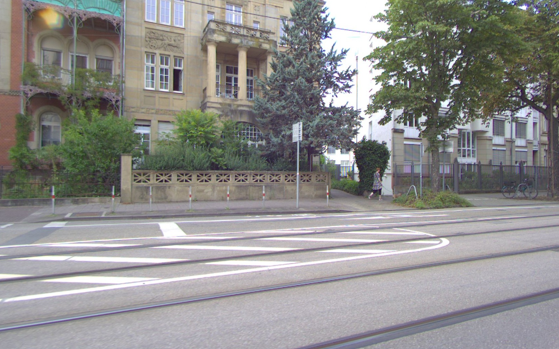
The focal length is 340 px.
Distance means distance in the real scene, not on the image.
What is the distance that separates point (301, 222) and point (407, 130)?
77.4ft

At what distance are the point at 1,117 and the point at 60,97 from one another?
3.54 metres

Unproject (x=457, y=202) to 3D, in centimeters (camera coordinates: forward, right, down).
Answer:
(1705, 877, 132)

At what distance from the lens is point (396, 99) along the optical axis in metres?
17.3

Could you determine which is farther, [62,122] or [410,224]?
[62,122]

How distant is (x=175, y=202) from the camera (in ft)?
45.7

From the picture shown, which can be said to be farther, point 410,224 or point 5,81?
point 5,81

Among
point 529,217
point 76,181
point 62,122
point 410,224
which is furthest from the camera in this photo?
point 62,122

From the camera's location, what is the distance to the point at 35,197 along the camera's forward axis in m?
12.8

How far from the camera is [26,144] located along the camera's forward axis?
626 inches

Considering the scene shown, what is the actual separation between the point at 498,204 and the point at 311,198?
8.58 m

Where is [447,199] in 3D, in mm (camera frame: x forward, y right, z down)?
(17022, 8253, 1156)

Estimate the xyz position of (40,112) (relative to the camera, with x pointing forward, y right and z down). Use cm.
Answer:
(1794, -1313, -327)

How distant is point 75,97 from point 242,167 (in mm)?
9143

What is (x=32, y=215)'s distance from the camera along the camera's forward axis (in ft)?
34.9

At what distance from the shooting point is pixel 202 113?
1714 cm

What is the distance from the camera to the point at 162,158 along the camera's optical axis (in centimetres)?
1494

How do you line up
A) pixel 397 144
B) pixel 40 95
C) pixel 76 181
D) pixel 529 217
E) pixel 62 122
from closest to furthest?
1. pixel 529 217
2. pixel 76 181
3. pixel 62 122
4. pixel 40 95
5. pixel 397 144

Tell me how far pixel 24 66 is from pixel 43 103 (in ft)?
8.57

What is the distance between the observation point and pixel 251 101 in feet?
69.6

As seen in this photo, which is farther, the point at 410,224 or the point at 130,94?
the point at 130,94

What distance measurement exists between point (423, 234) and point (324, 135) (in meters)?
10.2

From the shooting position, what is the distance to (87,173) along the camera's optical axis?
1381 centimetres
